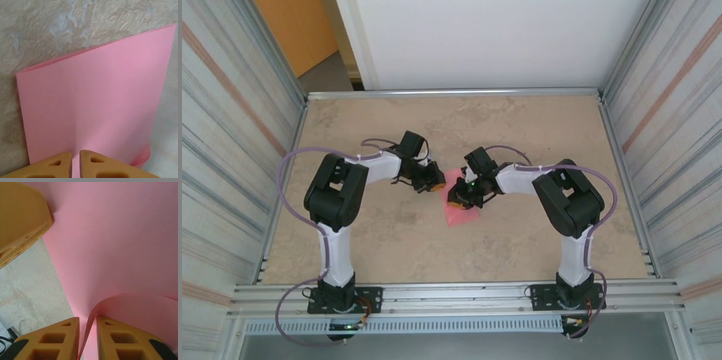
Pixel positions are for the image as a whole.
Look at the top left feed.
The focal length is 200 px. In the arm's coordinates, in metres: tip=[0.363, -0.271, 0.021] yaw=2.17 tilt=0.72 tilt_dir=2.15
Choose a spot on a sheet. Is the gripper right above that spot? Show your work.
Sheet: at (95, 97)
Spot straight below the gripper: (71, 156)
Offset right in the picture ≈ 0.013 m
Offset up in the picture ≈ 0.028 m
Picture right, in the arm's axes = (cos(yaw), sin(yaw)) = (cos(2.17), sin(2.17)) = (-0.564, 0.826)
Picture up, in the arm's axes = (-sin(yaw), cos(yaw)) = (-0.826, -0.564)
Move = offset right · picture right + offset up · picture up = 0.013 · (-0.564, 0.826) + 0.028 · (-0.826, -0.564) = (-0.030, -0.005) m
New position = tip + move = (0.363, -0.271) + (-0.030, -0.005) = (0.333, -0.276) m
Length of the move = √((-0.030)² + (-0.005)²) = 0.030 m
Lined up (within 0.02 m)? 0.030 ≥ 0.02, so no
